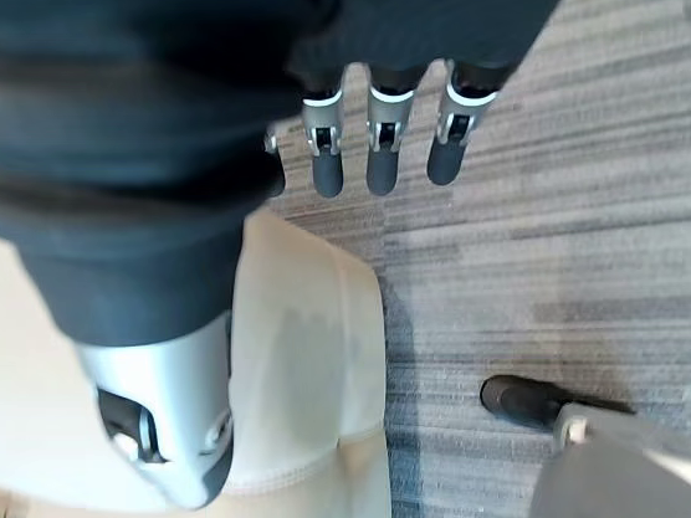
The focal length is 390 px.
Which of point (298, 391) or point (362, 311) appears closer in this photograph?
point (298, 391)

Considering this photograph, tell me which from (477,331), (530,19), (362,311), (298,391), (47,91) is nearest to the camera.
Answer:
(47,91)

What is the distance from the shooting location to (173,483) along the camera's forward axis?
3.36 inches

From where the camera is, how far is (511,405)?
54.6 centimetres

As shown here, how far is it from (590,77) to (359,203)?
0.384 meters

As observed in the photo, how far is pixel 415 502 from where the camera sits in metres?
0.595

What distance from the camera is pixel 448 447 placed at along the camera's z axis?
23.40 inches

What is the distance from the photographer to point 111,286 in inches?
2.05

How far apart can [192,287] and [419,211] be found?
631 millimetres

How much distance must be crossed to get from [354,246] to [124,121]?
64.7 cm

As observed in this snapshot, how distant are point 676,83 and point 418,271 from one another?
43.2cm

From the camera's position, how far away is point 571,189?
604mm

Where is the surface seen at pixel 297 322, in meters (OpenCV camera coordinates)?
(-0.042, 0.056, 0.337)

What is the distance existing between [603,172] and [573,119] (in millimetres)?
91

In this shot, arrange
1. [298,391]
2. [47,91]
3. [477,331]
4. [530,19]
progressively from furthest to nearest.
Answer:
[477,331], [298,391], [530,19], [47,91]

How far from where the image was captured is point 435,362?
24.33 inches

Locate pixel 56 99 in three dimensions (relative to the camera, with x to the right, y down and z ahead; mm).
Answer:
(-32, -18, 41)

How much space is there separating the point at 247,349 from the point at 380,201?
1.531ft

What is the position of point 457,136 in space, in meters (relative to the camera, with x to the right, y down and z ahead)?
(0.045, -0.049, 0.164)

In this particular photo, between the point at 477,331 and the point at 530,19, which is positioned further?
the point at 477,331

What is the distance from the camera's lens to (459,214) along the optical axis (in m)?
0.645

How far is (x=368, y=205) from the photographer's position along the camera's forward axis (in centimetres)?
69.6

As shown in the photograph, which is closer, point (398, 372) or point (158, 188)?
point (158, 188)
